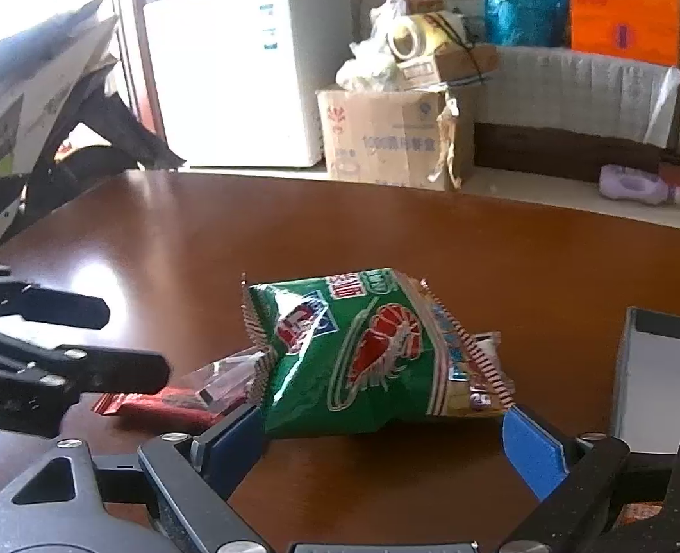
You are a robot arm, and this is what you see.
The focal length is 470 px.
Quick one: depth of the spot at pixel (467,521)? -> 19.3cm
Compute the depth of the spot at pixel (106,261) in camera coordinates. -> 47.5cm
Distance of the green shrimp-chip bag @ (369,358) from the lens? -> 21.9cm
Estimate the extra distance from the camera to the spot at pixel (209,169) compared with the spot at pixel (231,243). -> 182.9cm
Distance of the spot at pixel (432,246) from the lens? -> 41.5cm
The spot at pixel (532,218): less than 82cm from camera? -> yes
